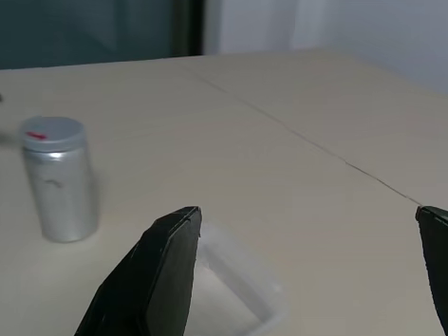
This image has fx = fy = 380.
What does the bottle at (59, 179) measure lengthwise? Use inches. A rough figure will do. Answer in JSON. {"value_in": 5}
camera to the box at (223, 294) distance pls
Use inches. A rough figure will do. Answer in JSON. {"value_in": 14}
